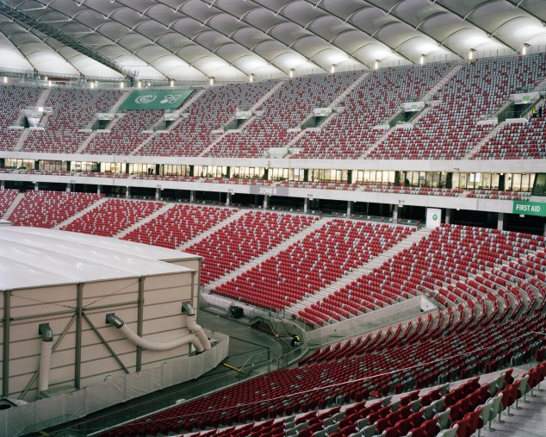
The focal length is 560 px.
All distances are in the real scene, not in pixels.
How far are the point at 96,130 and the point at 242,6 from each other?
2732cm

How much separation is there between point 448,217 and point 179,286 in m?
25.0

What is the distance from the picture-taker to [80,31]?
212ft

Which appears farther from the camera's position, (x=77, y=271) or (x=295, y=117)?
(x=295, y=117)

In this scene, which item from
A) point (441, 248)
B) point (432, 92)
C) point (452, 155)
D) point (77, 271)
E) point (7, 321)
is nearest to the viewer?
point (7, 321)

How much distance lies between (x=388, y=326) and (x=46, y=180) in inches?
1964

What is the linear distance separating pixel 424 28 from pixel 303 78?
60.6 ft

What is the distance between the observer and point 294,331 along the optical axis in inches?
1195

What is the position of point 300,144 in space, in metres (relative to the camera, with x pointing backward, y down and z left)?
(-55.41, -7.36, -2.78)

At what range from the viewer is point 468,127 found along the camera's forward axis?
46.4 metres

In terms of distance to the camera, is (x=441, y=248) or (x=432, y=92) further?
(x=432, y=92)

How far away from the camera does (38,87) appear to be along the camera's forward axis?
247 ft

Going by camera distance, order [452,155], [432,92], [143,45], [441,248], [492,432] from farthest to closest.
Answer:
[143,45] → [432,92] → [452,155] → [441,248] → [492,432]

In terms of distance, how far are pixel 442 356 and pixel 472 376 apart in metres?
2.19

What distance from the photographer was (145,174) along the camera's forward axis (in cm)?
6297

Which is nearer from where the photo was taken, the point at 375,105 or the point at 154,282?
the point at 154,282

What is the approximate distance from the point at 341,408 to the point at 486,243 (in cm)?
2290

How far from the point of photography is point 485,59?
55625mm

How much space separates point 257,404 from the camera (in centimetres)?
1702

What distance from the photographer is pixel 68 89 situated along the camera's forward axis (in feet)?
249

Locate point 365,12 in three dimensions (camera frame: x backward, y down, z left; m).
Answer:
(-50.41, -18.60, -8.37)

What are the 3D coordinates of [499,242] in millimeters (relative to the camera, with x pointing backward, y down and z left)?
(-34031, 1471, -13791)

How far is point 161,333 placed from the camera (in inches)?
906
